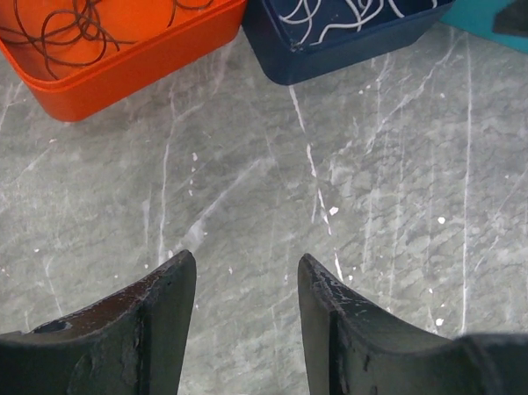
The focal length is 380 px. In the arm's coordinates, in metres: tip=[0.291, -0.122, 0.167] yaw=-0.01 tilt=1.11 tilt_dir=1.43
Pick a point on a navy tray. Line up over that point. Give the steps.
Navy tray: at (294, 61)
Spot straight below the gripper: (205, 274)
Offset right in the image: about 0.060 m
Offset up in the image: about 0.169 m
Image right, in the arm's axes = (cos(yaw), sin(yaw)) = (cos(-0.01), sin(-0.01)) = (1.000, -0.010)
Image up, in the arm's axes = (-sin(yaw), cos(yaw)) = (0.010, 1.000)
Move = offset right * image right + offset up * image up = 0.060 * (1.000, -0.010) + 0.169 * (0.010, 1.000) = (0.062, 0.168) m
Goal = tip + move = (0.291, -0.122) + (0.062, 0.168) = (0.353, 0.046) m
Length of the move = sqrt(0.062^2 + 0.168^2) = 0.179 m
Lined up already (within 0.02 m)? 0.179 >= 0.02, so no
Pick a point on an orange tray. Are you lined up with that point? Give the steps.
Orange tray: at (90, 87)
Spot straight below the gripper: (205, 274)
Offset right in the image: about -0.089 m
Offset up in the image: about 0.126 m
Image right, in the arm's axes = (cos(yaw), sin(yaw)) = (cos(-0.01), sin(-0.01)) = (1.000, -0.010)
Image up, in the arm's axes = (-sin(yaw), cos(yaw)) = (0.010, 1.000)
Move = offset right * image right + offset up * image up = -0.089 * (1.000, -0.010) + 0.126 * (0.010, 1.000) = (-0.088, 0.127) m
Goal = tip + move = (0.291, -0.122) + (-0.088, 0.127) = (0.203, 0.005) m
Length of the move = sqrt((-0.088)^2 + 0.127^2) = 0.155 m
Lined up (within 0.02 m)? 0.155 >= 0.02, so no
